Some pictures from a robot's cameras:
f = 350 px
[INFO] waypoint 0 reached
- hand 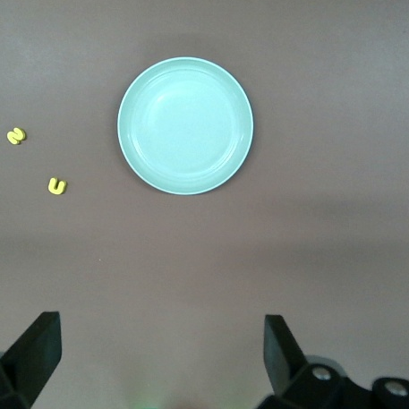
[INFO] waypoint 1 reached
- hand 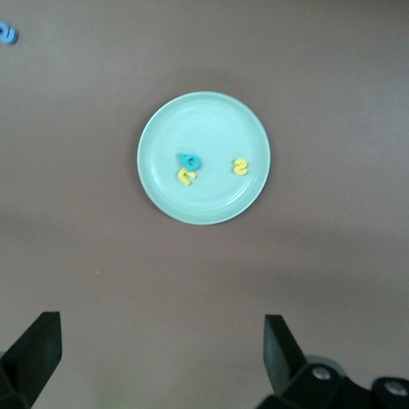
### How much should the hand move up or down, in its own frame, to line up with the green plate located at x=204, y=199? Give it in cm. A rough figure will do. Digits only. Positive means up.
1

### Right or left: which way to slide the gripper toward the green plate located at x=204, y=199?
right

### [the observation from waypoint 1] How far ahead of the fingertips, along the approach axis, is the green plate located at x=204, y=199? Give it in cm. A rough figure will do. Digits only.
39

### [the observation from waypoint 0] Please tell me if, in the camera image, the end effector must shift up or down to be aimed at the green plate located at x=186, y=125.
up

